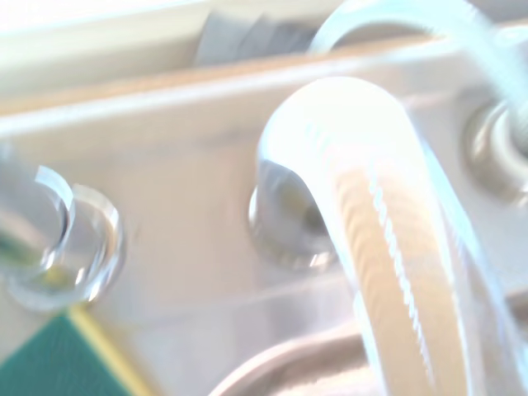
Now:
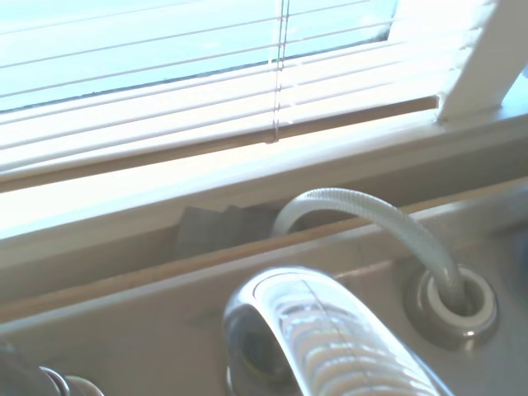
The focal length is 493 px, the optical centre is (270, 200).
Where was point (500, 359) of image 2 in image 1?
out of view
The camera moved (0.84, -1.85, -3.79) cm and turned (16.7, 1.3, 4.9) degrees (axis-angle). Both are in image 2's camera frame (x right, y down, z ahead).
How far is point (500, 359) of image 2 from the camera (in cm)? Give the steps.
Match in image 1: out of view, so can't triangulate
Estimated depth ≈ 26.4 cm
